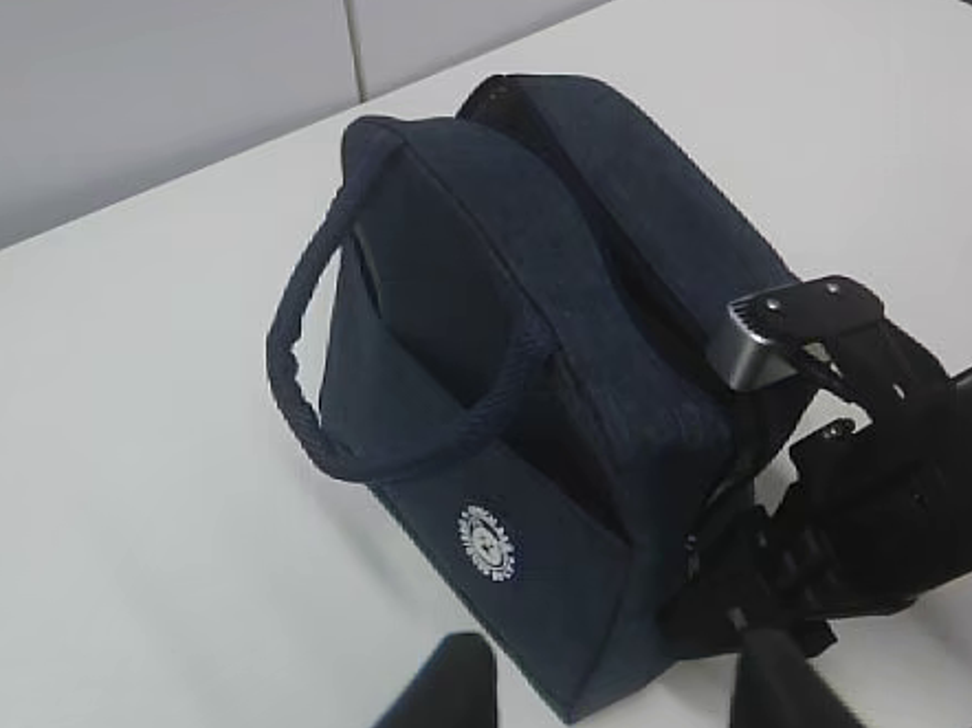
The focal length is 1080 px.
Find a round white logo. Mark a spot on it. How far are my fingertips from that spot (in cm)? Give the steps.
Where the fingertips would meet: at (614, 708), depth ~ 12.0 cm
Round white logo: at (489, 546), depth ~ 43.7 cm
Ahead = object depth - fingertip depth = 43.7 - 12.0 = 31.7 cm
Right of the fingertips ~ -4.5 cm
Down from the fingertips ~ 1.8 cm
Distance = sqrt(ahead**2 + right**2 + down**2) = sqrt(31.7**2 + (-4.5)**2 + 1.8**2) = 32.1 cm
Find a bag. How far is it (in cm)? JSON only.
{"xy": [542, 262], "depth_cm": 36.2}
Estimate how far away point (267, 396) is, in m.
0.587
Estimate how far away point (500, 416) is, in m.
0.366
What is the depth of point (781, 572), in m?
0.385
